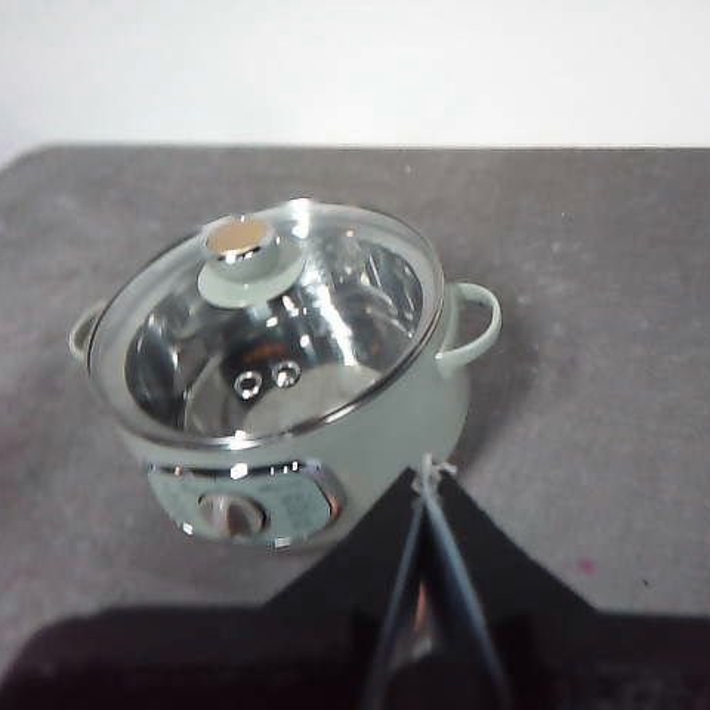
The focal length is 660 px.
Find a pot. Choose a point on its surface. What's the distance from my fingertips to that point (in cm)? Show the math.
Where the fingertips would meet: at (431, 481), depth ~ 13.4 cm
Pot: at (309, 429), depth ~ 36.8 cm
Forward = object depth - fingertip depth = 36.8 - 13.4 = 23.4 cm
Right of the fingertips ~ -6.7 cm
Down from the fingertips ~ 1.6 cm
Distance = sqrt(forward**2 + right**2 + down**2) = sqrt(23.4**2 + (-6.7)**2 + 1.6**2) = 24.4 cm
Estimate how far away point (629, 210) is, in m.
0.67
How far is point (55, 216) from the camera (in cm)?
83.7
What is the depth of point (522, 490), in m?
0.47
